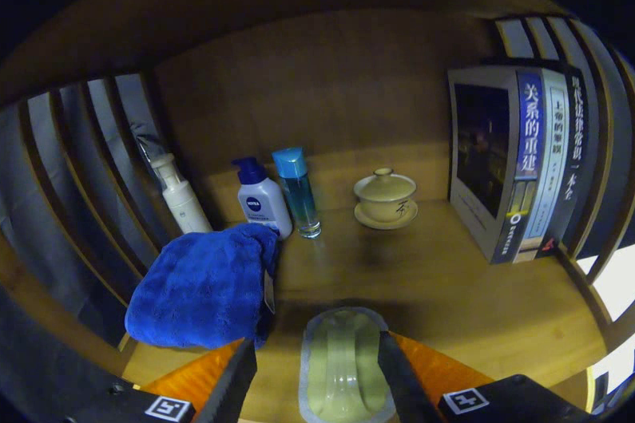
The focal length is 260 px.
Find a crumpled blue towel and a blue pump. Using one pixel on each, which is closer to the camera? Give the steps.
Crumpled blue towel: at (204, 289), depth ~ 22.8 cm
Blue pump: at (262, 200), depth ~ 34.6 cm
Depths: 22.8 < 34.6
Closer to the camera: crumpled blue towel
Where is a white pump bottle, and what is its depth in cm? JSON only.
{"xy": [180, 196], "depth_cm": 34.9}
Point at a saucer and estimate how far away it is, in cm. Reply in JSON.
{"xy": [386, 225], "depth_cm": 33.5}
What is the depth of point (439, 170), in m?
0.35
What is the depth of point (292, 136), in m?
0.36
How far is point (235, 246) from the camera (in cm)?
26.6
